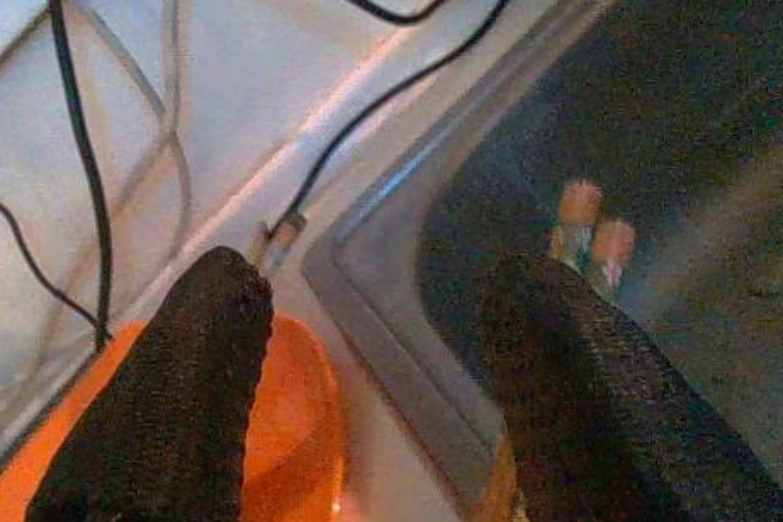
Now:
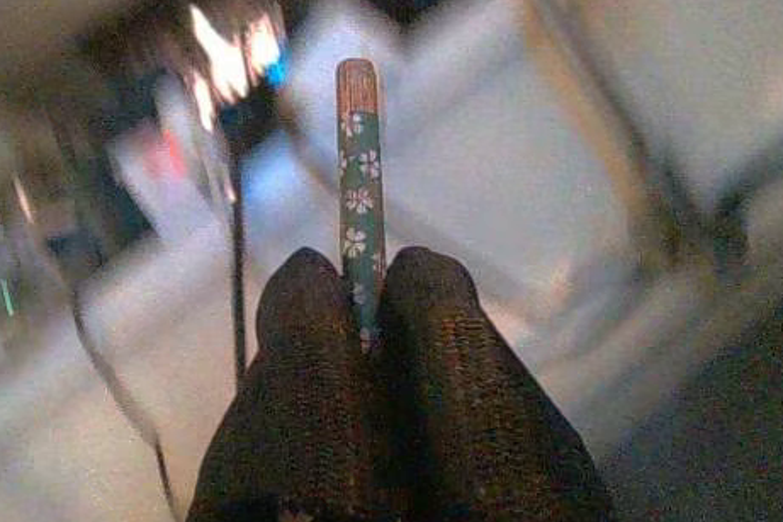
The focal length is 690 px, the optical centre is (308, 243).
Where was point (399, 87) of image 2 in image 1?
out of view
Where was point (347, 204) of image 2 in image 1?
moved
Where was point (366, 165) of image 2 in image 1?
moved
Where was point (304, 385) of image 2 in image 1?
on the gripper
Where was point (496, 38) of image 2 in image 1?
out of view
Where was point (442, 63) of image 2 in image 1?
out of view
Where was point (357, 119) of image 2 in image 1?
moved
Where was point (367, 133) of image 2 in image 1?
moved
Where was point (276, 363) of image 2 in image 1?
on the gripper
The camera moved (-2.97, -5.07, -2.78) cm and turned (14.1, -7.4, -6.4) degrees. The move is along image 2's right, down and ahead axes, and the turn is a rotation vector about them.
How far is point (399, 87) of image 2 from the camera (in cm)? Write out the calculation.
Same point in image 1: out of view, so can't triangulate
Depth ≈ 44.4 cm
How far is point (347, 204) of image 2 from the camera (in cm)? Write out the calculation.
Same point in image 1: it moved, so can't triangulate
Depth ≈ 10.4 cm
